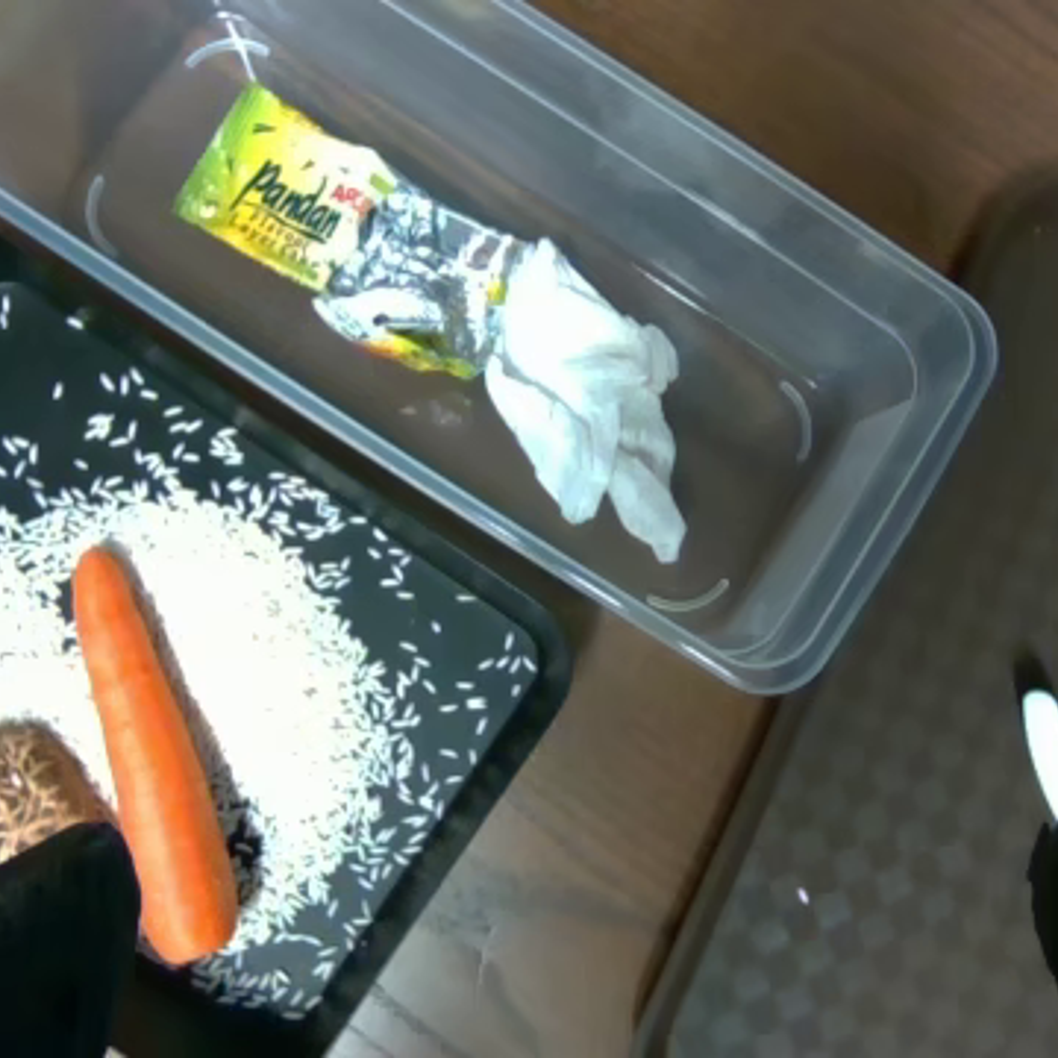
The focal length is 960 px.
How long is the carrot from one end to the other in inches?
Around 5.5 in
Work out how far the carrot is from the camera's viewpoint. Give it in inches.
Around 12.3 in
